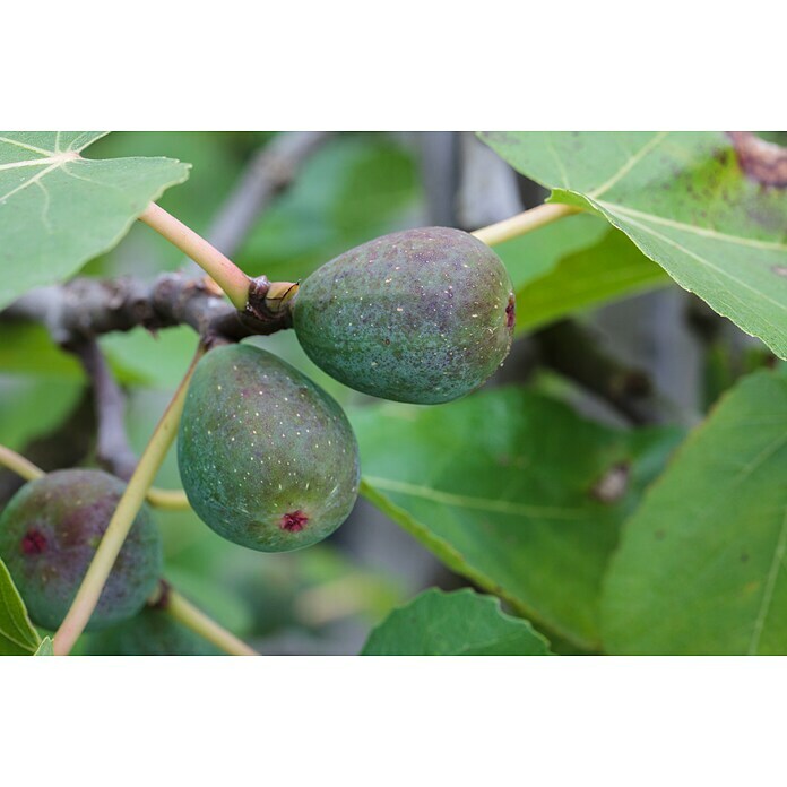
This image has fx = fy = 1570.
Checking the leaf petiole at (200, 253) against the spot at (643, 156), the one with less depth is the leaf petiole at (200, 253).
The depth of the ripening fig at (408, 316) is 0.308 meters.
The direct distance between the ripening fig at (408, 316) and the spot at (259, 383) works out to 0.037 meters.
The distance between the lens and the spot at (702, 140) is 0.424 meters.
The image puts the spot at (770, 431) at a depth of 0.446 meters.
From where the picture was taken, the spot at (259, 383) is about 0.324 meters away.
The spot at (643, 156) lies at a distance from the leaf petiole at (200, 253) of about 0.146 meters.
